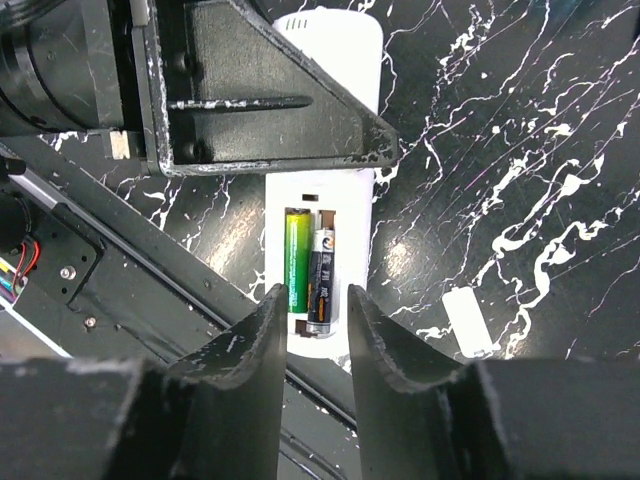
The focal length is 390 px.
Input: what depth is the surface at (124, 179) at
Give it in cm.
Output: approximately 39 cm
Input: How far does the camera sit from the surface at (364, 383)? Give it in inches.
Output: approximately 4 in
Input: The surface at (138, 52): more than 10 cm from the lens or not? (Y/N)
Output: Y
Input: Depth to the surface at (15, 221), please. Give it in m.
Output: approximately 0.37 m
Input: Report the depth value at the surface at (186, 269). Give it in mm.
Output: approximately 387 mm
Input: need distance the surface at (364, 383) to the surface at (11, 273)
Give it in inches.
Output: approximately 18 in
